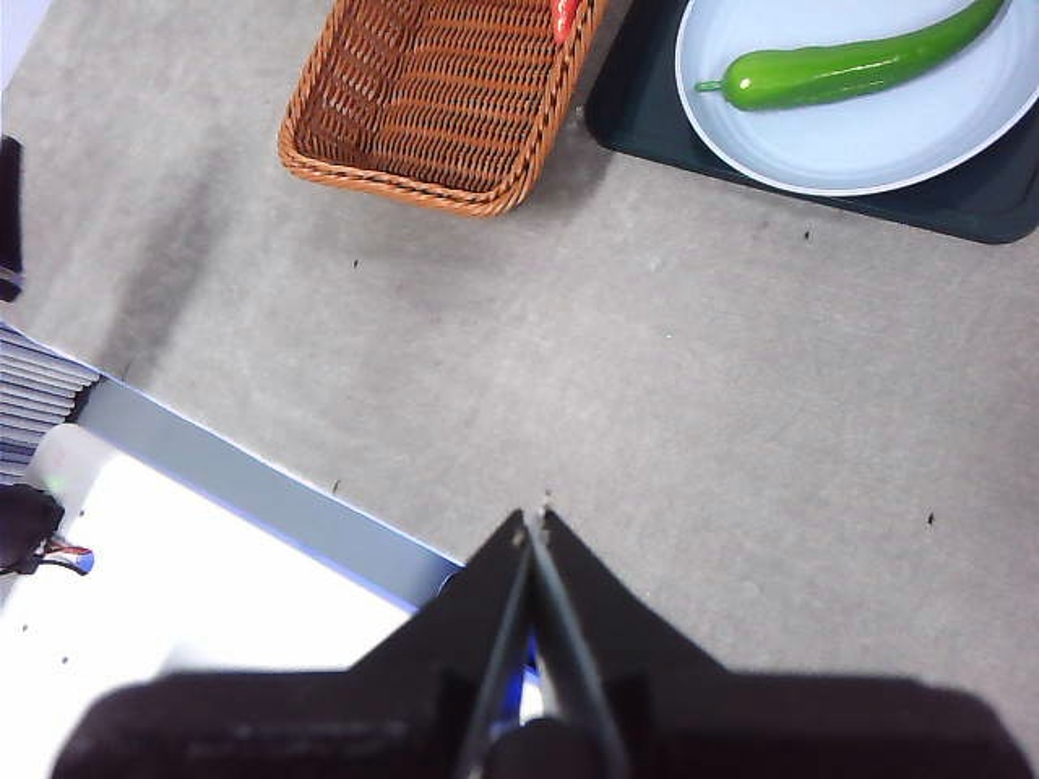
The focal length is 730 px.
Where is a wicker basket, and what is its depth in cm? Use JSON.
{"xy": [431, 101], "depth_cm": 51.5}
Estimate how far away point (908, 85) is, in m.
0.412
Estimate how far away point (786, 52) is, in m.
0.411
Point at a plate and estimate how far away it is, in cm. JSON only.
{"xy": [882, 142], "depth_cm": 41.0}
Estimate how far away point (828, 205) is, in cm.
41.8
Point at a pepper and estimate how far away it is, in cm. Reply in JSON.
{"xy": [763, 80], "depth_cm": 41.2}
